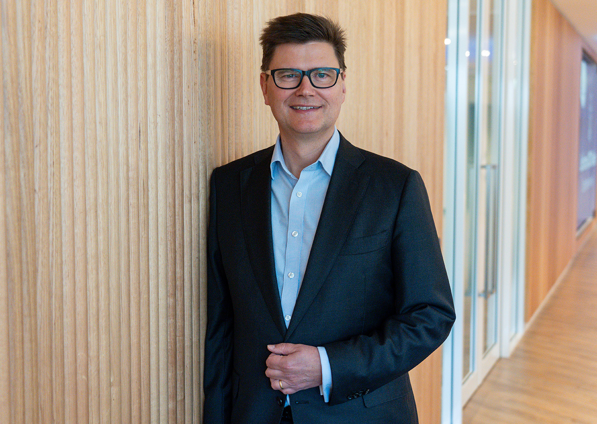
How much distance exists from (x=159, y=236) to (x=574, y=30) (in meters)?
7.60

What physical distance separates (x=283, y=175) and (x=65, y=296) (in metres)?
0.63

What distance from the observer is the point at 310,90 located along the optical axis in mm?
1325

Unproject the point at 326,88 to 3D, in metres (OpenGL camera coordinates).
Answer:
(0.07, 0.31, -1.35)

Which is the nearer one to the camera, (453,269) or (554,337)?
(453,269)

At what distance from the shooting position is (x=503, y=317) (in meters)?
4.59

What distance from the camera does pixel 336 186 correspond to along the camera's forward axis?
4.55 ft

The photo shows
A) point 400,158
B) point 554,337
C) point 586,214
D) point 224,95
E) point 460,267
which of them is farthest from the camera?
point 586,214

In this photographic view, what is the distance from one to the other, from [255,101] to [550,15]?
5340 mm

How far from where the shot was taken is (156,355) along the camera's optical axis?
1361mm

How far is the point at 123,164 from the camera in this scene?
1.23 metres

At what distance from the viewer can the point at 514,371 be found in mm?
4246

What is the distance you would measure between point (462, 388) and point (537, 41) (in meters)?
3.51

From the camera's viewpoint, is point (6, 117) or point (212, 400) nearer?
point (6, 117)

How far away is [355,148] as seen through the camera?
149 cm

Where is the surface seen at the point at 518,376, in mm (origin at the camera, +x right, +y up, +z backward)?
(1701, -1274, -4133)

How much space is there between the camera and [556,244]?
6.77m

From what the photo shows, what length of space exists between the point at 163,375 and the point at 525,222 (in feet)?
15.0

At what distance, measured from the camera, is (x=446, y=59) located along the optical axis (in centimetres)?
299

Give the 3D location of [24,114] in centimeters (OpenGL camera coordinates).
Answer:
(-52, 19, -101)

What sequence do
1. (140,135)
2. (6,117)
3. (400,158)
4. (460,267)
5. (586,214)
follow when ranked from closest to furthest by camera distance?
(6,117) → (140,135) → (400,158) → (460,267) → (586,214)

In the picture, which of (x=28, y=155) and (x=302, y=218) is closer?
(x=28, y=155)

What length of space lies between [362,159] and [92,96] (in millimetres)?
698
